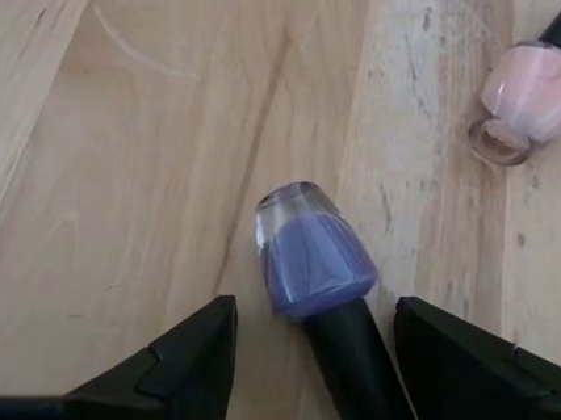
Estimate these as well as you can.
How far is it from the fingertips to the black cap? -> roughly 2.3 cm
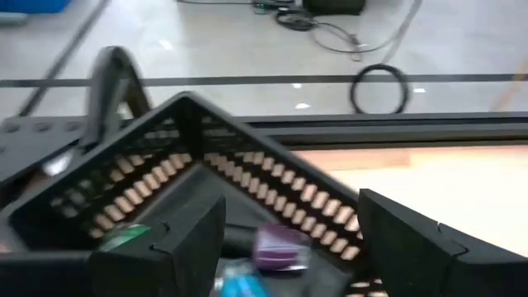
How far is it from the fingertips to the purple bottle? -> roughly 4.6 cm
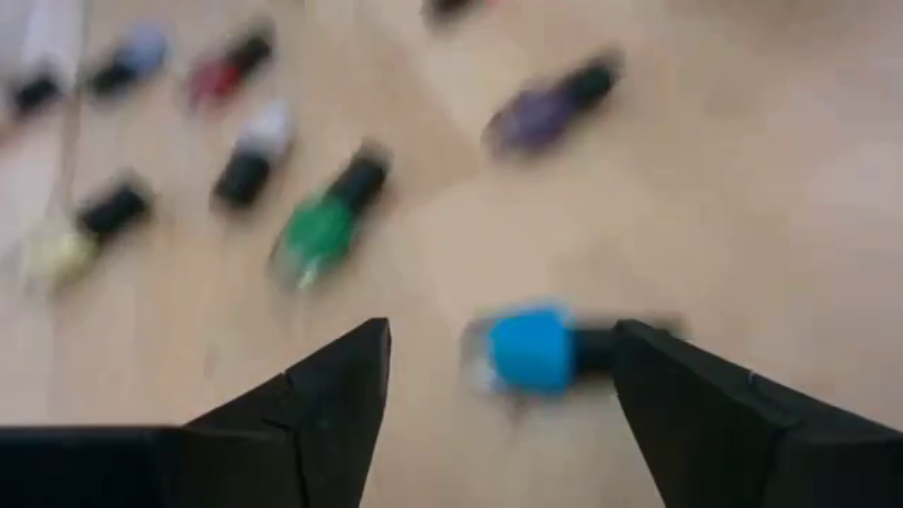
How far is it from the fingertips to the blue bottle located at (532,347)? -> roughly 2.7 cm
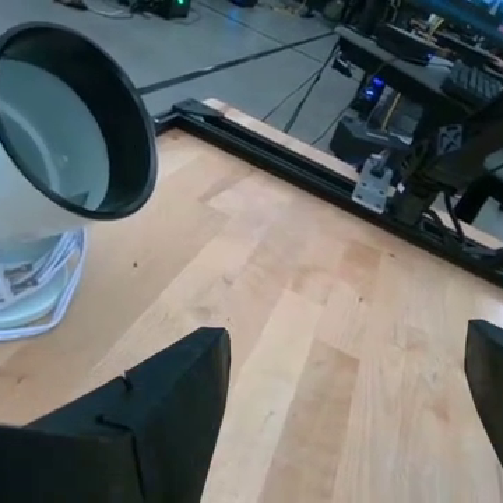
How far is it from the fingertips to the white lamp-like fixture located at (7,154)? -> roughly 18.6 cm
